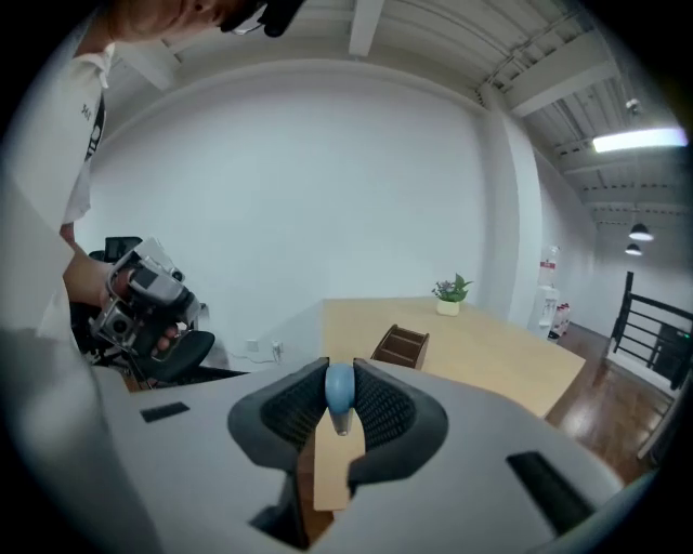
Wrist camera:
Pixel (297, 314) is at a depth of 105.1 cm.
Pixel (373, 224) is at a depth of 101.1 cm.
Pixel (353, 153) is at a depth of 91.5 cm.
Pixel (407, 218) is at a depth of 103.1 cm.
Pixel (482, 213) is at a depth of 110.2 cm.
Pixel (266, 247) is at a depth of 95.6 cm.
